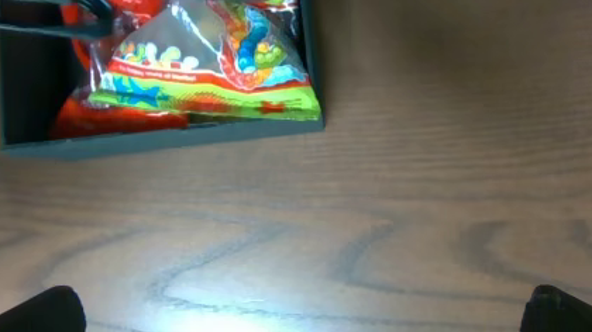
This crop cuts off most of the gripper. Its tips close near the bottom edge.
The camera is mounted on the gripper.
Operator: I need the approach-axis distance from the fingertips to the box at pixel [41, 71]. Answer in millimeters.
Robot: 243
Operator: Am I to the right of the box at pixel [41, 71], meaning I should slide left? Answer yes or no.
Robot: Yes.
